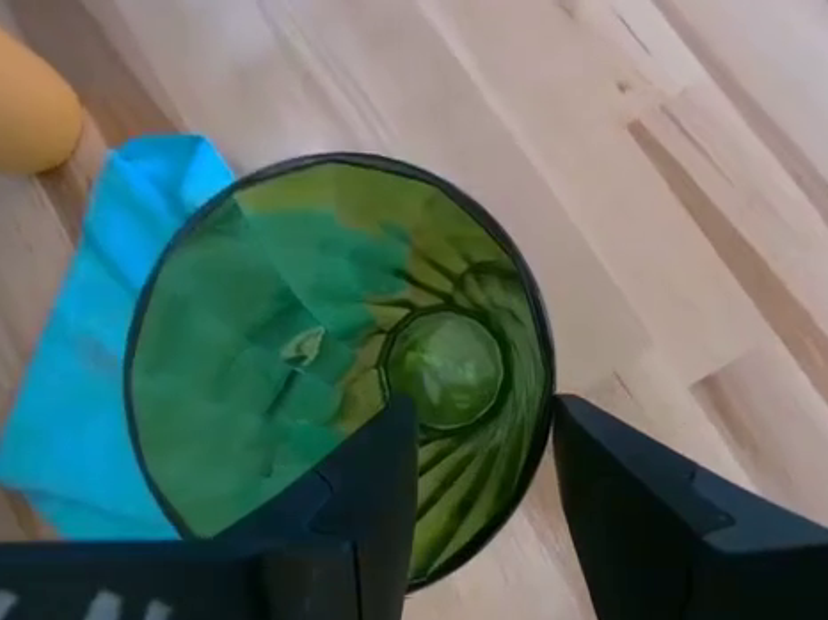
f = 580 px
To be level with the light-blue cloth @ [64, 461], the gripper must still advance 145 mm.
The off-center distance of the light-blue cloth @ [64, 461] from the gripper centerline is 194 mm left.
